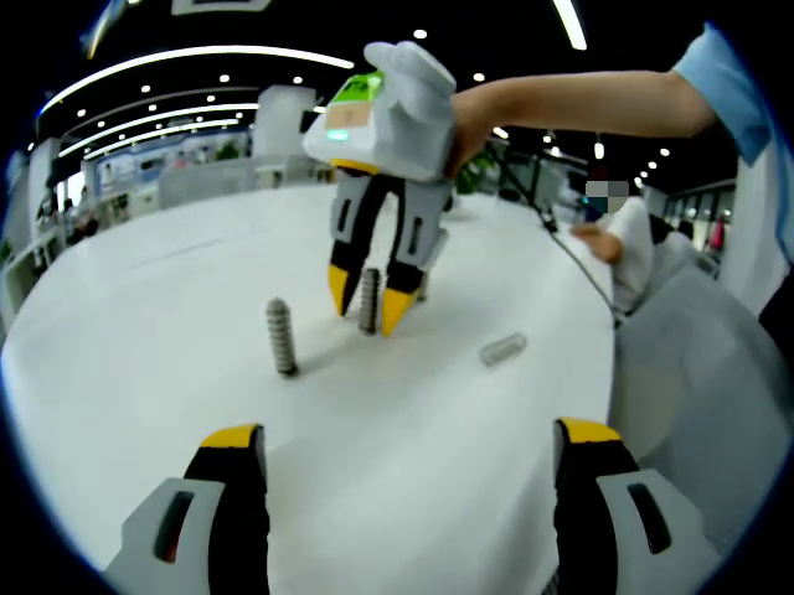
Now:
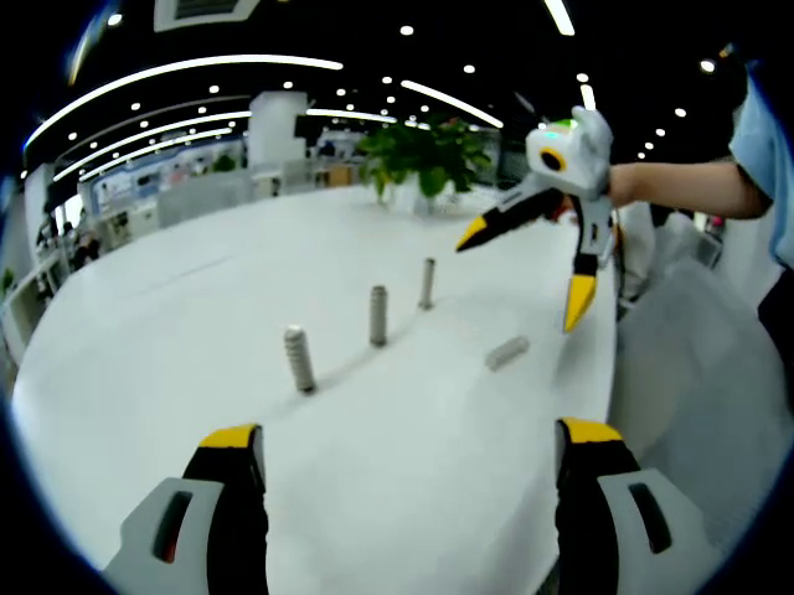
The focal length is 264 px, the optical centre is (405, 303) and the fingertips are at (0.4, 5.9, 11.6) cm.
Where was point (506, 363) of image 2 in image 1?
[502, 360]
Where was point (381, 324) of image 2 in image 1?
[372, 311]
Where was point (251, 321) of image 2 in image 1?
[238, 300]
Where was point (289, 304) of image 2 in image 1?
[278, 285]
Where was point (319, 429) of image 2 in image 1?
[299, 414]
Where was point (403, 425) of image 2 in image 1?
[391, 416]
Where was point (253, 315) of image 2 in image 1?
[241, 294]
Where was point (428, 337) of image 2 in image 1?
[421, 328]
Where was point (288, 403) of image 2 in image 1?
[269, 384]
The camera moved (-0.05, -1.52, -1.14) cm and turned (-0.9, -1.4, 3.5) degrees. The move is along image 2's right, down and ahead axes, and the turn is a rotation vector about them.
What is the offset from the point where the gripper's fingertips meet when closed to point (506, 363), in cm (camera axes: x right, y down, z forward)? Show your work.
In image 1: (502, 360)
Lens distortion: too large to triangulate
Estimated depth: about 22.7 cm
Right of the camera: about 9.3 cm
Down from the camera: about 5.5 cm
Offset = (right, down, depth) - fingertips = (9.3, 5.5, 22.7) - (0.4, 5.9, 11.6) = (8.9, -0.4, 11.1) cm
If I closed now, would that point be between the fingertips? no
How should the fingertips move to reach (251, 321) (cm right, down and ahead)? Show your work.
In image 1: (238, 300)
Lens distortion: too large to triangulate
Estimated depth: about 25.3 cm
Right of the camera: about -16.8 cm
Down from the camera: about 1.9 cm
Offset = (right, down, depth) - fingertips = (-16.8, 1.9, 25.3) - (0.4, 5.9, 11.6) = (-17.2, -4.0, 13.7) cm
If I closed now, would that point be between the fingertips? no
